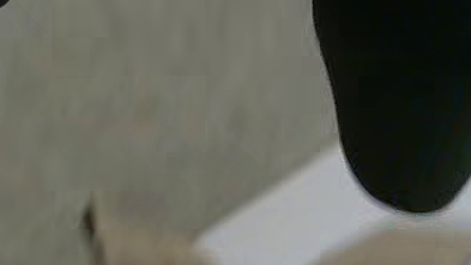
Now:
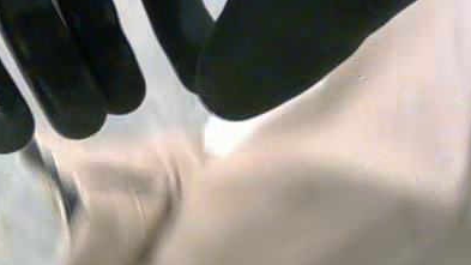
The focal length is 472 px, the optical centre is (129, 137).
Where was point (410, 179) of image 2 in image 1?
out of view
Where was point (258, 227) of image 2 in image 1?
out of view
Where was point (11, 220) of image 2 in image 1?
[41, 228]
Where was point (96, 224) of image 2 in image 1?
out of view
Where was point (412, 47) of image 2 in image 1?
out of view
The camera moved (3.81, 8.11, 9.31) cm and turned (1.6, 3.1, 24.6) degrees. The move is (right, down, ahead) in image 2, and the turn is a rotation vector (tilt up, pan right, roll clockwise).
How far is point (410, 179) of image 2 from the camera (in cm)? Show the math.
Match in image 1: out of view, so can't triangulate
Estimated depth: about 16.4 cm
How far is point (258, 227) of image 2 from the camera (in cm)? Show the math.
Match in image 1: out of view, so can't triangulate
Estimated depth: about 18.7 cm
